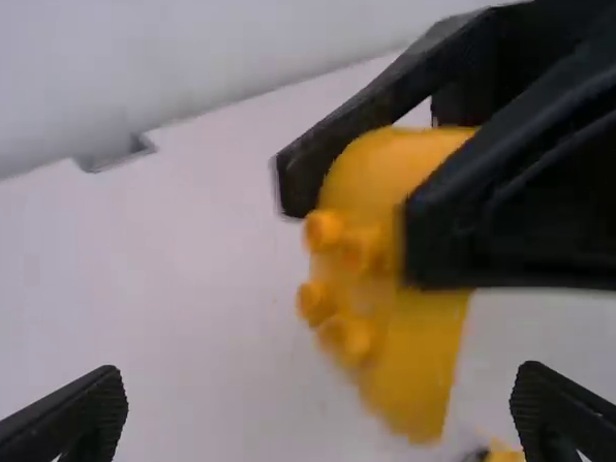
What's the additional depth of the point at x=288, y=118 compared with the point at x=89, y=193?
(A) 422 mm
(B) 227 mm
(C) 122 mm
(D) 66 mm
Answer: C
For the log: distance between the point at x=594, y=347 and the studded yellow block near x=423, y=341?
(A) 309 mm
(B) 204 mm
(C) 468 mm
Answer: A
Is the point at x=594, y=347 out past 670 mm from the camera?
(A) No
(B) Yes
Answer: A
